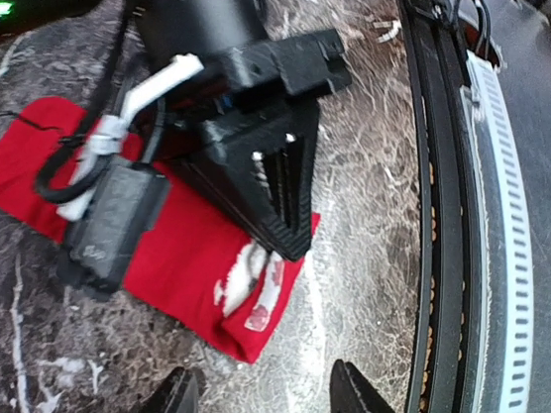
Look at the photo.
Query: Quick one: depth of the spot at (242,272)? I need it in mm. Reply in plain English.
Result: About 177 mm.
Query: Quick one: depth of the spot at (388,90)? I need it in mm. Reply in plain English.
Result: About 258 mm.
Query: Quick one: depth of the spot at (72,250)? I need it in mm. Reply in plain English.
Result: About 97 mm.
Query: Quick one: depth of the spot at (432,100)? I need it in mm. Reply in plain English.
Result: About 269 mm.
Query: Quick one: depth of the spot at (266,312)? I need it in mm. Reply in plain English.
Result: About 158 mm.
